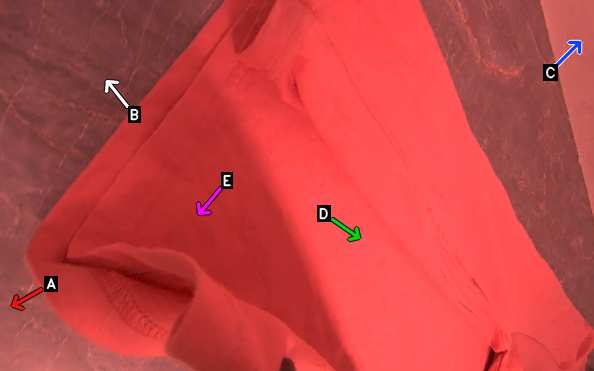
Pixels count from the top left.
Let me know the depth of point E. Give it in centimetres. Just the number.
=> 17.9
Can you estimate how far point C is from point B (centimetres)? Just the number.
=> 47.5
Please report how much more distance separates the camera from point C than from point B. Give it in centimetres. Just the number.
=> 24.4
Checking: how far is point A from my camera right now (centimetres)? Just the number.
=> 13.8
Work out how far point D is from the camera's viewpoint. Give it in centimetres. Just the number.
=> 24.3
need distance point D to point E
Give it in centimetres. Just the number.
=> 11.7
